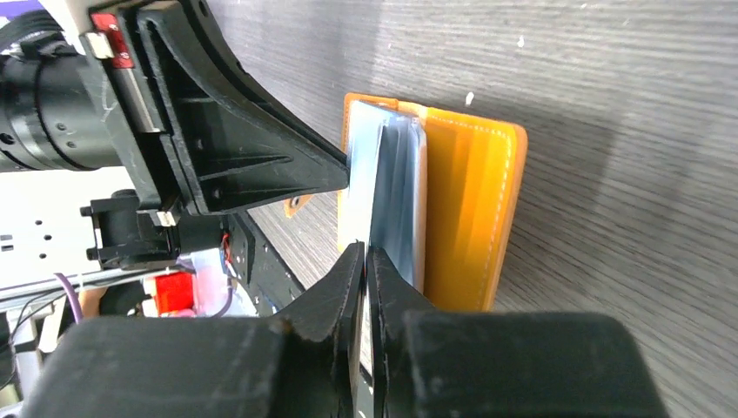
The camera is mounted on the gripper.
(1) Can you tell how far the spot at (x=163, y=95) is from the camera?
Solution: Approx. 16.0 centimetres.
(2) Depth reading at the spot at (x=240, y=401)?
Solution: Approx. 2.9 centimetres.
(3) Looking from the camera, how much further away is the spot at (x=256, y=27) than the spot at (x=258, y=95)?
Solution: Approx. 14.3 centimetres.
